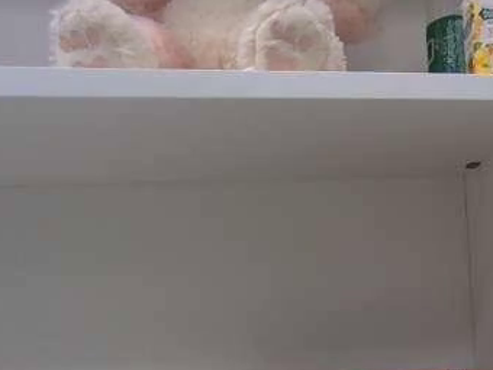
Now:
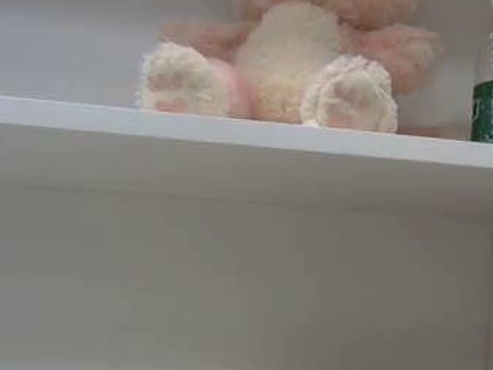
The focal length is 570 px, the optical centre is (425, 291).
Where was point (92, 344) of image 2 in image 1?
[46, 351]
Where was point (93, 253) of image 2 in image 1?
[36, 253]
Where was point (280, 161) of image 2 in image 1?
[221, 117]
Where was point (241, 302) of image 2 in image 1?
[204, 289]
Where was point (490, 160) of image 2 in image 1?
[452, 91]
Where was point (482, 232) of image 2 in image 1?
[453, 189]
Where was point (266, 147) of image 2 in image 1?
[200, 97]
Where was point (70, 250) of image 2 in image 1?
[9, 252]
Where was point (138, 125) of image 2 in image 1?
[50, 85]
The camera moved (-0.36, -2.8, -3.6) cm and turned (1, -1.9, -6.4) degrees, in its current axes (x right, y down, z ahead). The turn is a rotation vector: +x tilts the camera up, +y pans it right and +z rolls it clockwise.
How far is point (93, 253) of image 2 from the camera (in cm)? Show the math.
Same point in image 1: (36, 253)
Lens distortion: too large to triangulate
Estimated depth ≈ 58.5 cm
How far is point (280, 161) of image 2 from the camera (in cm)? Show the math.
Same point in image 1: (221, 117)
Lens distortion: small
Corrected for the turn = (221, 117) rotated by (-1, 1.9, 6.4) degrees = (263, 109)
Shift in y = 109 - 161 = -52 px
Pixels from centre = 109 - 291 = -182 px
Depth = (focal length * move down - pixels from centre * move ahead) / shift = (570 * (-2.8) - (-182) * (-3.6)) / (-52) = (-1596 - 655.2) / (-52) = -2251.2 / (-52) = 43.3 cm
